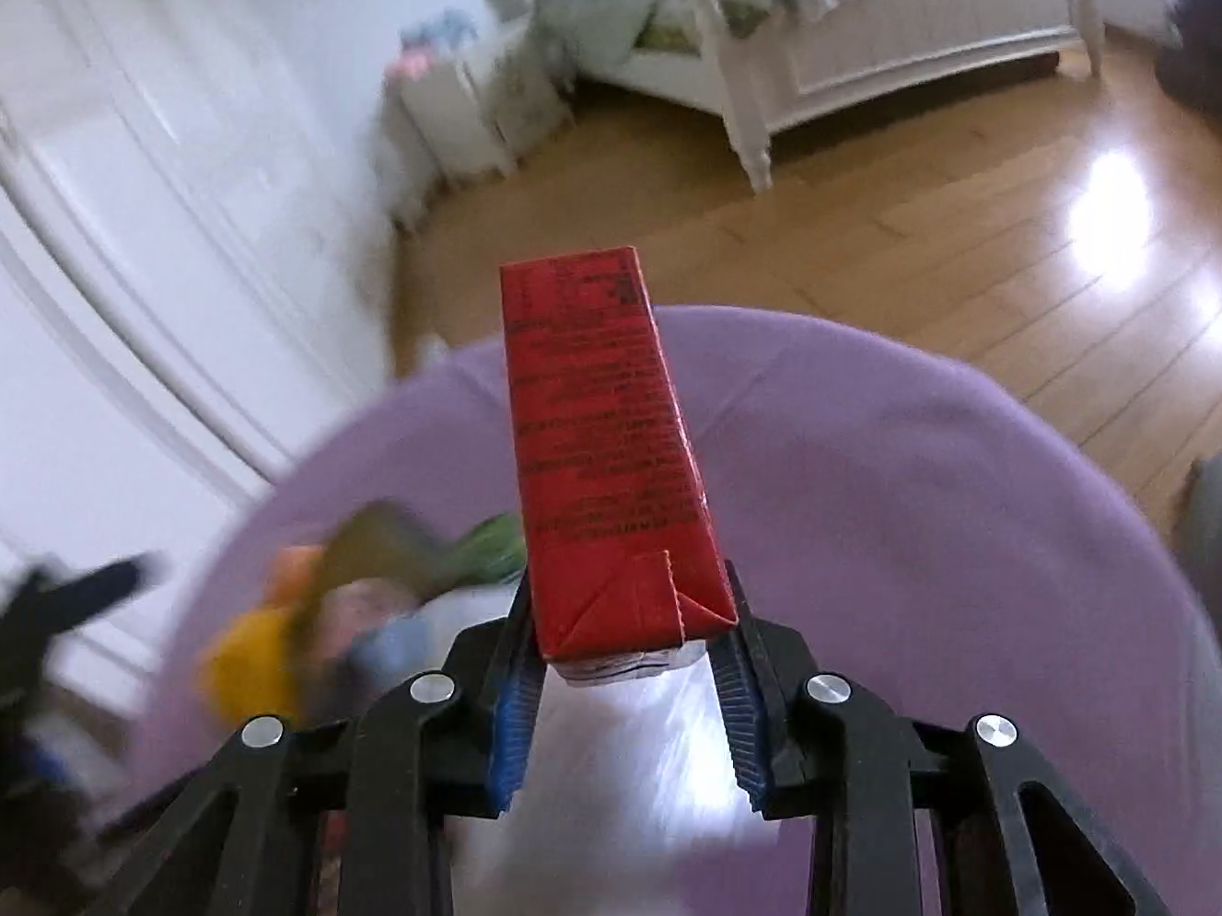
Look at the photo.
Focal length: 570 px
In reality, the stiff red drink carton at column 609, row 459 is 3.2 cm wide.
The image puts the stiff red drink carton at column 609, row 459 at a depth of 10.4 cm.
